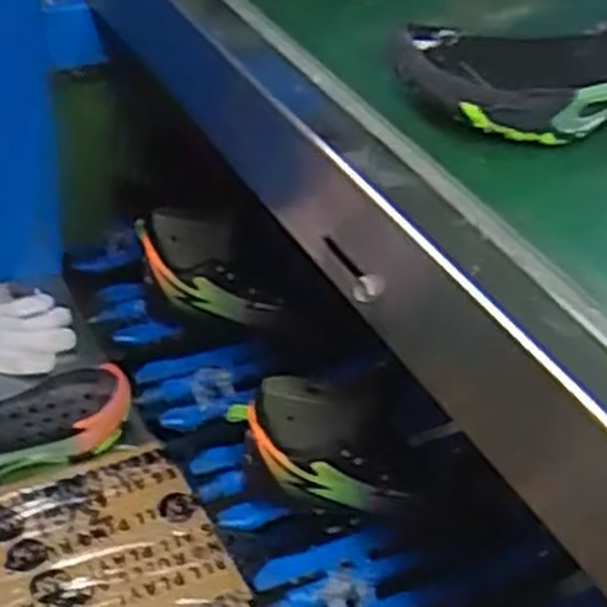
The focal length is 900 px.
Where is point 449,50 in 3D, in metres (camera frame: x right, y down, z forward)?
(0.095, -0.166, 0.617)

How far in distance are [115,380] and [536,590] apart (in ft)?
1.39

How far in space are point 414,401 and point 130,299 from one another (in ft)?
1.34

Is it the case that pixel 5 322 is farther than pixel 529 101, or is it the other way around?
pixel 5 322

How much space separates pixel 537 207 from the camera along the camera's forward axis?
519 millimetres

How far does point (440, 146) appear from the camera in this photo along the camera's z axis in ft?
1.86

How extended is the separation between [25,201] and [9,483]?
1.164ft

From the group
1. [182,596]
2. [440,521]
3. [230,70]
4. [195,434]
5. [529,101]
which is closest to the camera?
[529,101]

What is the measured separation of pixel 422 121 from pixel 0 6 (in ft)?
1.61

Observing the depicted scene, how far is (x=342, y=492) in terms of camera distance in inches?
31.33

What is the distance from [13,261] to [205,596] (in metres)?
0.50

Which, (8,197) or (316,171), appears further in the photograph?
(8,197)

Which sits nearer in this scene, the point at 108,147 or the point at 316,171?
the point at 316,171

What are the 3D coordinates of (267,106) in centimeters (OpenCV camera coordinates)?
(-2.5, -12.7, 60.0)

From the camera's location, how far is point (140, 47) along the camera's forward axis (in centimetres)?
79.1

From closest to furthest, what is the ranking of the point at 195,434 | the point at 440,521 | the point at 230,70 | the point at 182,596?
1. the point at 230,70
2. the point at 182,596
3. the point at 440,521
4. the point at 195,434

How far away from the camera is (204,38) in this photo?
64.7cm

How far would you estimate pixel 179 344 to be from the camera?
3.303 ft

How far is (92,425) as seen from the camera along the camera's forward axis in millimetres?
800

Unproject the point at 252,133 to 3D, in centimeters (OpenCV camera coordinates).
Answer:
(-3.6, -11.6, 63.0)

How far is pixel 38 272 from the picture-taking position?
1037 mm

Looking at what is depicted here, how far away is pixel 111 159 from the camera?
976 mm

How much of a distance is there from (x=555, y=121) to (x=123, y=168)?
2.148 feet
